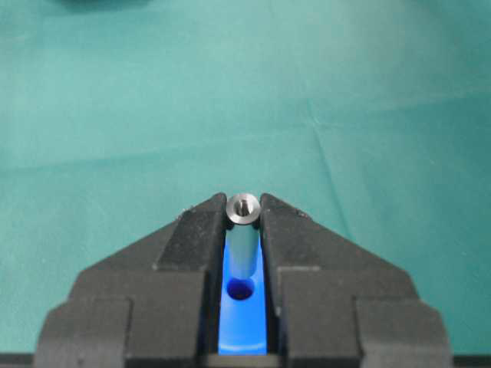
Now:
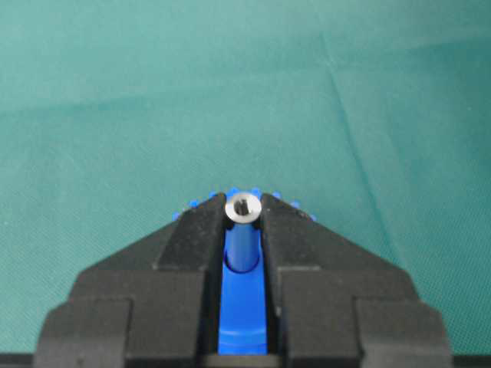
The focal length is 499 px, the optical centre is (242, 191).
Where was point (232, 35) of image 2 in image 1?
[232, 99]
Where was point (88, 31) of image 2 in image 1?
[110, 95]
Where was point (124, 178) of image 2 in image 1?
[143, 222]
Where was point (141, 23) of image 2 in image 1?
[155, 89]
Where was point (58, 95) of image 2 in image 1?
[86, 151]
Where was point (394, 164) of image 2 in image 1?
[369, 210]
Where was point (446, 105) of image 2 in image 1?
[412, 159]
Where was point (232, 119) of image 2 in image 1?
[233, 172]
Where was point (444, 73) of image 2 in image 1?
[411, 132]
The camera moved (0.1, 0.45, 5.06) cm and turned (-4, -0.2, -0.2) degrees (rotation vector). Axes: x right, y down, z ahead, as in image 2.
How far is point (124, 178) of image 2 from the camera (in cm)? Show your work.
In image 1: (143, 222)
Lens distortion: small
Without the rotation = (143, 222) rotated by (4, 0.2, 0.2) degrees = (145, 187)
Disparity in x = 145 − 124 = 21 px
Pixels from centre = 145 − 242 = -97 px
Depth = (focal length × move right − pixels from centre × move ahead) ÷ disparity = (499 × 0.1 − (-97) × 5.06) ÷ 21 = (49.9 − (-490.82)) ÷ 21 = 540.72 ÷ 21 = 25.7 cm
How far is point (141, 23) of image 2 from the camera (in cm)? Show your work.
In image 1: (155, 89)
Lens distortion: small
Without the rotation = (155, 89) rotated by (4, 0.2, 0.2) degrees = (156, 52)
Disparity in y = 52 − 23 = 29 px
Pixels from centre = 52 − 191 = -139 px
Depth = (focal length × move down − pixels from centre × move ahead) ÷ disparity = (499 × 0.45 − (-139) × 5.06) ÷ 29 = (224.55 − (-703.34)) ÷ 29 = 927.89 ÷ 29 = 32.0 cm
